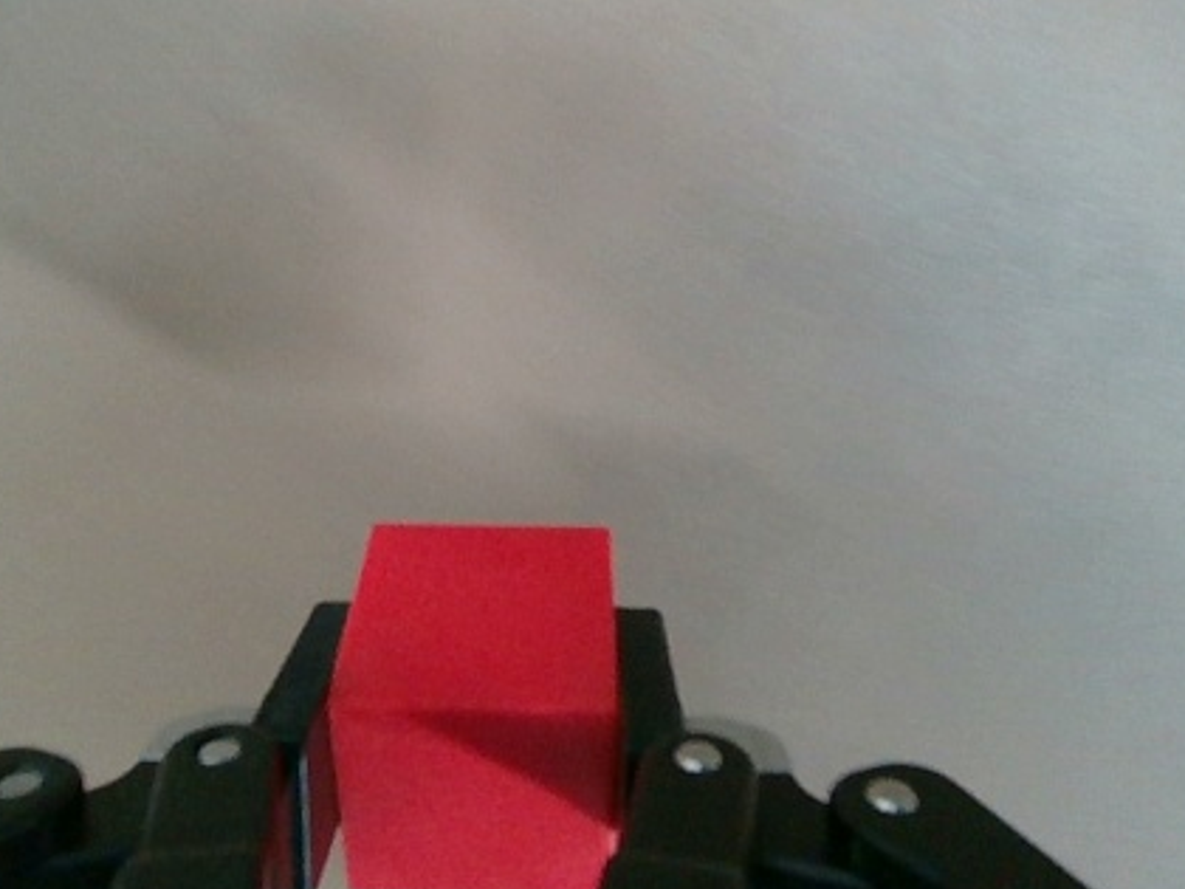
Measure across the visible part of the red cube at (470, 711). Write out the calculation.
True size ≈ 3.3 cm
Opposite edges: (331, 711), (616, 711)
Apparent size = 616 - 331 = 285 px
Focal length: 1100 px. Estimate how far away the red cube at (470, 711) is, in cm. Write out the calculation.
Depth = focal length * true size / apparent size = 1100 * 3.3 / 285 = 12.7 cm
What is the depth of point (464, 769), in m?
0.130
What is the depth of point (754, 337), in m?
0.230
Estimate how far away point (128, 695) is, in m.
0.264
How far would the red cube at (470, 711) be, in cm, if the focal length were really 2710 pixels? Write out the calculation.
Depth = focal length * true size / apparent size = 2710 * 3.3 / 285 = 31.4 cm
